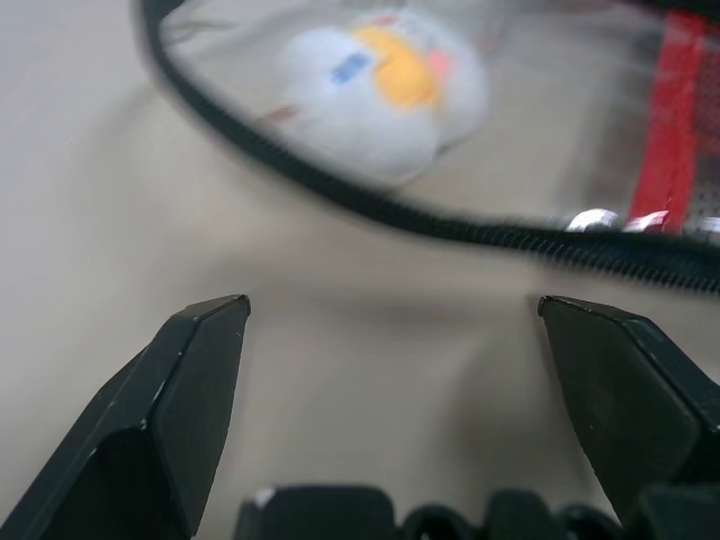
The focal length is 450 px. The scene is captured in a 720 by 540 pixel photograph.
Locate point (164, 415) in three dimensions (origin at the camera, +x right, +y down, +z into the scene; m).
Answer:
(-0.026, 0.019, 0.060)

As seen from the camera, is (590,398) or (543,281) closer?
(590,398)

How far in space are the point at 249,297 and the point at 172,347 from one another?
0.04 m

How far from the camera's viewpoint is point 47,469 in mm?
54

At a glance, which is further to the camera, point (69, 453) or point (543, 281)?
point (543, 281)

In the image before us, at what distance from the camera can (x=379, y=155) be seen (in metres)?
0.12

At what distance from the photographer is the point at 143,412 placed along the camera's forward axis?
0.192ft

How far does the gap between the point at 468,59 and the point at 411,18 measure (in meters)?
0.02

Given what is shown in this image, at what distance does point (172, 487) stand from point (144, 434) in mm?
11

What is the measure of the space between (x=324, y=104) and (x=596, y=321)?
8.9 centimetres

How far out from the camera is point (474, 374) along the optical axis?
0.10 metres

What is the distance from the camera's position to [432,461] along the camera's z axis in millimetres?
89

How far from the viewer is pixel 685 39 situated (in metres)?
0.15

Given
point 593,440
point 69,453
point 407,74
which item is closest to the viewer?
point 69,453

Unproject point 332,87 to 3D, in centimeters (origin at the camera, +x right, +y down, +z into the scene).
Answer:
(-0.8, -5.2, 12.5)

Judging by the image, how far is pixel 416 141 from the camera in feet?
0.42

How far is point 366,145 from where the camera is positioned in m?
0.12

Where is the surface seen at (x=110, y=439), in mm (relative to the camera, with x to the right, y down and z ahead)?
(-32, 21, 56)

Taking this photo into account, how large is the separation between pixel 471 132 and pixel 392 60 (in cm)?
3.8

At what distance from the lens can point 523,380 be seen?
0.320 ft

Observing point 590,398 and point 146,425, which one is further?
point 590,398

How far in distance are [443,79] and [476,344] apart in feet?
0.26

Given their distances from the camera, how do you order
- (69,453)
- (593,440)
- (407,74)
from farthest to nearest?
(407,74) → (593,440) → (69,453)
